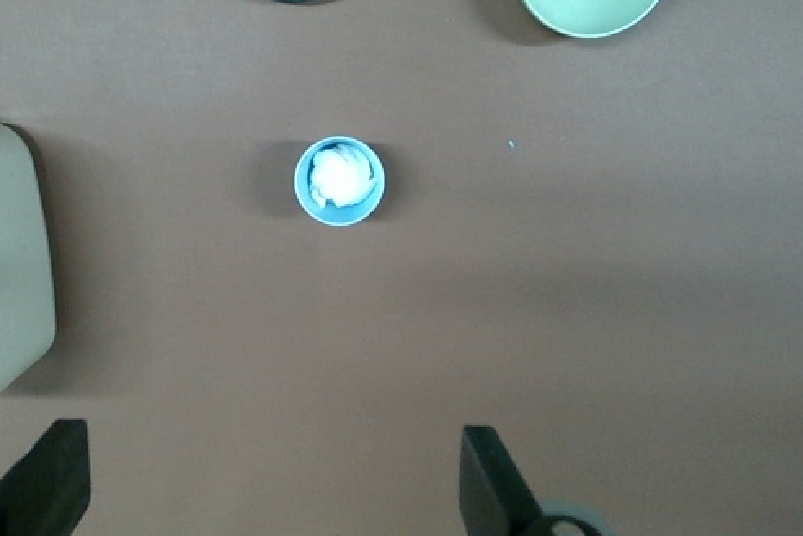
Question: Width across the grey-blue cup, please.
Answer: 3.2 inches wide.

